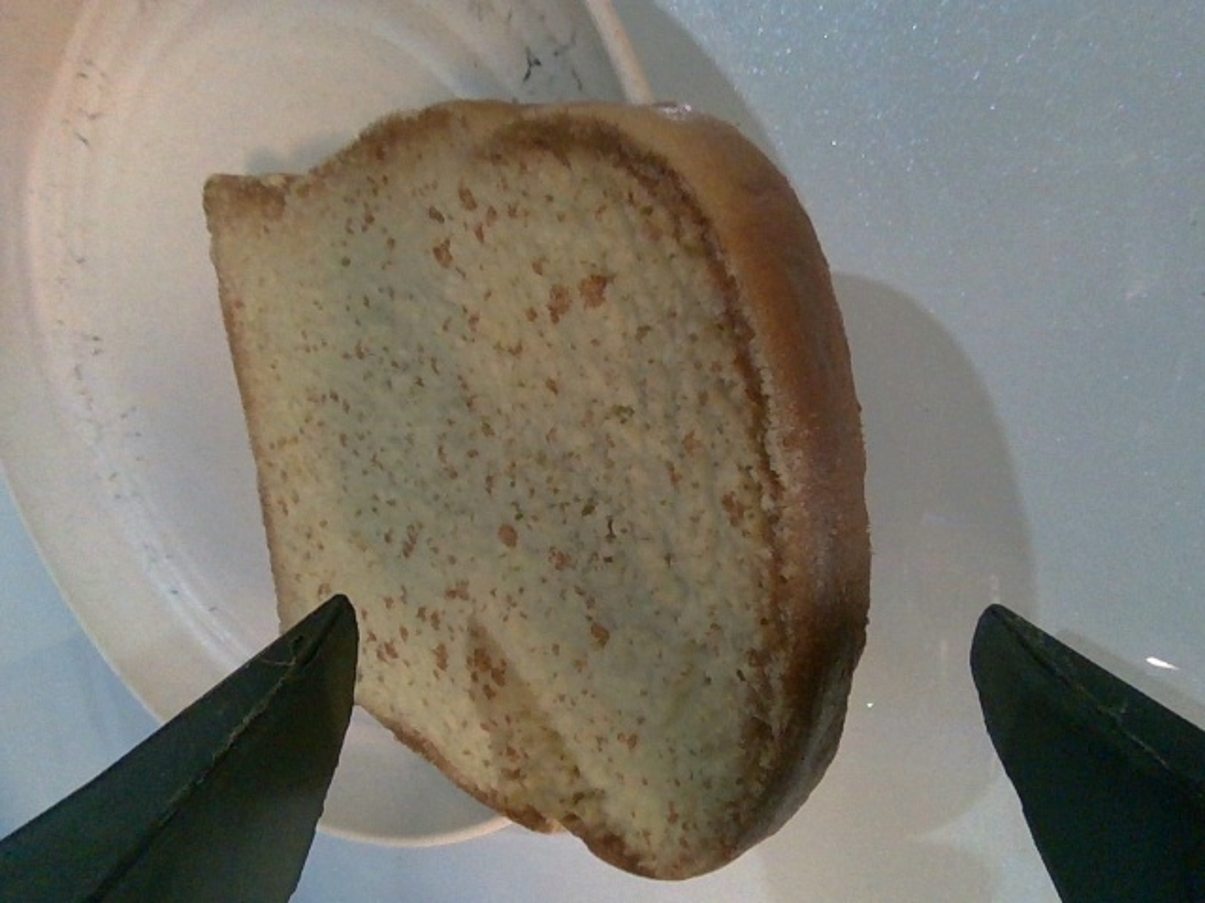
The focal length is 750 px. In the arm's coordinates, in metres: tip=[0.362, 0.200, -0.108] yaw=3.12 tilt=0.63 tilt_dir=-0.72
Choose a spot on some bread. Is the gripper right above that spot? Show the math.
Bread: pixel (537, 337)
Spot straight below the gripper: (660, 627)
Gap right in the picture ≈ -0.015 m
Gap up in the picture ≈ 0.038 m
Picture right, in the arm's axes = (cos(yaw), sin(yaw)) = (cos(3.12), sin(3.12)) = (-1.000, 0.022)
Picture up, in the arm's axes = (-sin(yaw), cos(yaw)) = (-0.022, -1.000)
Move = gap right × picture right + gap up × picture up = -0.015 × (-1.000, 0.022) + 0.038 × (-0.022, -1.000) = (0.014, -0.038) m
New position = tip + move = (0.362, 0.200) + (0.014, -0.038) = (0.376, 0.162) m
Length of the move = √(0.014² + (-0.038)²) = 0.040 m
Lined up (within 0.02 m)? 0.040 ≥ 0.02, so no
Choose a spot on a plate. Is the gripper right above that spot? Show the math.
Plate: pixel (127, 452)
Spot straight below the gripper: (660, 627)
Gap right in the picture ≈ -0.186 m
Gap up in the picture ≈ 0.006 m
Picture right, in the arm's axes = (cos(yaw), sin(yaw)) = (cos(3.12), sin(3.12)) = (-1.000, 0.022)
Picture up, in the arm's axes = (-sin(yaw), cos(yaw)) = (-0.022, -1.000)
Move = gap right × picture right + gap up × picture up = -0.186 × (-1.000, 0.022) + 0.006 × (-0.022, -1.000) = (0.186, -0.010) m
New position = tip + move = (0.362, 0.200) + (0.186, -0.010) = (0.548, 0.190) m
Length of the move = √(0.186² + (-0.010)²) = 0.186 m
Lined up (within 0.02 m)? 0.186 ≥ 0.02, so no
